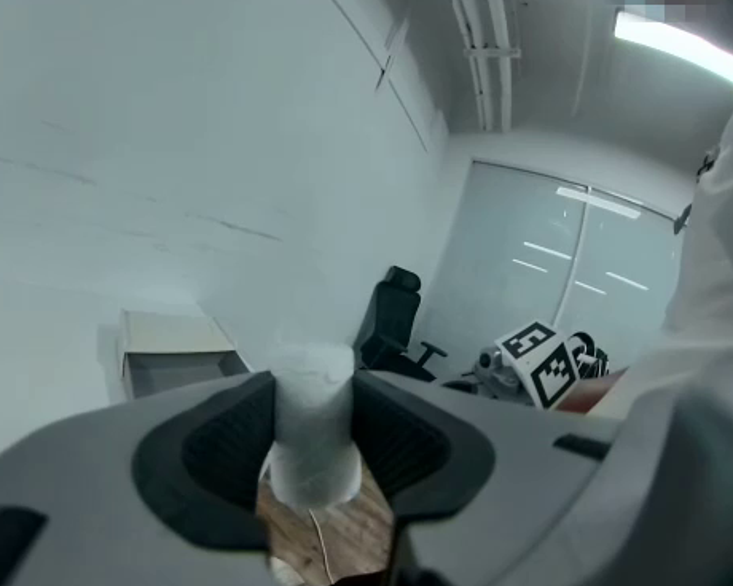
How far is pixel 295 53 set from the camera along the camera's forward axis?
543mm

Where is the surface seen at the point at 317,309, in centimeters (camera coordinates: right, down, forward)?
(-26.2, 9.5, 128.9)

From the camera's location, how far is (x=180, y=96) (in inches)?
13.77

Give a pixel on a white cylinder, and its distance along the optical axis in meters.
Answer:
(313,456), 0.092 meters

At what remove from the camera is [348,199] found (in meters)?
1.12

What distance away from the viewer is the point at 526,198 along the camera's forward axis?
5.918 ft

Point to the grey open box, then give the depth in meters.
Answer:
(177, 354), 0.347 meters

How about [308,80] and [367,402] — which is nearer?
[367,402]

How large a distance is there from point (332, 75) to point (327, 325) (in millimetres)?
1305

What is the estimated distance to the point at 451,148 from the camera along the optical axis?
6.656ft

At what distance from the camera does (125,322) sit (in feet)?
1.01

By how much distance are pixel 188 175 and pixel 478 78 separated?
192.9cm

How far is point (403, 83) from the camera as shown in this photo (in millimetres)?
1130

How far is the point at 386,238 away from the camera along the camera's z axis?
5.351 ft

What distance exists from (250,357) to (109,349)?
71.0cm

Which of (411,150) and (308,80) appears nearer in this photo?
(308,80)

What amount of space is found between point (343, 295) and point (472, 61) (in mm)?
1760

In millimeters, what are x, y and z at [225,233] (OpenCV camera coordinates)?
(-442, -184, 647)

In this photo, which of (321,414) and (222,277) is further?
(222,277)
